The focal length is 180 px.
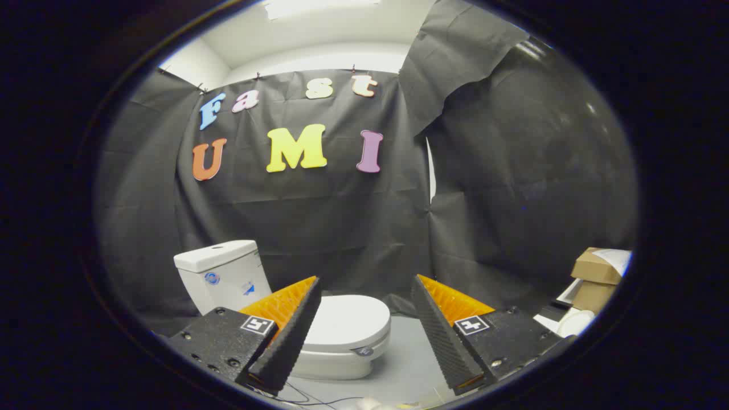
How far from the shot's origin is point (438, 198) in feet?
3.158

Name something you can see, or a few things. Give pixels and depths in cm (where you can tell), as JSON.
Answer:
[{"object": "white ceramic toilet", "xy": [319, 336]}, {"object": "grey floor", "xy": [407, 364]}, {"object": "white rectangular tank", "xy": [218, 273]}, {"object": "black cloth wall", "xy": [319, 228], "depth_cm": 113.6}]

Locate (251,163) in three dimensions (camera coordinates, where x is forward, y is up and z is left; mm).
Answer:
(1014, 343, 796)

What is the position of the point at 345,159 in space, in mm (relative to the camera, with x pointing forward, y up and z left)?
(1145, 359, 153)

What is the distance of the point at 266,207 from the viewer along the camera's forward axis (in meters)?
1.054

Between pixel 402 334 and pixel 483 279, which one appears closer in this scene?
pixel 483 279

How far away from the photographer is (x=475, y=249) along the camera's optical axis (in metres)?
0.683

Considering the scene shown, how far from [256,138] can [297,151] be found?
1.131 ft

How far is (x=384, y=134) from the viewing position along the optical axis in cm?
117.6

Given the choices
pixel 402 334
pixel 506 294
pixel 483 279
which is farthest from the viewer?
pixel 402 334

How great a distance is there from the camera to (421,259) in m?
1.165

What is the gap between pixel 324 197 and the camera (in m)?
1.135

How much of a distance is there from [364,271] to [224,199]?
1153 millimetres

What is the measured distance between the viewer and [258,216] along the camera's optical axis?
104.3 centimetres

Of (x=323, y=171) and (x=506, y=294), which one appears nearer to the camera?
(x=506, y=294)

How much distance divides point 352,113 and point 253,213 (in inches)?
40.64

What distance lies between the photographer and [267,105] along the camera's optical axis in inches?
39.07

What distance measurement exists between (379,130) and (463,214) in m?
0.843
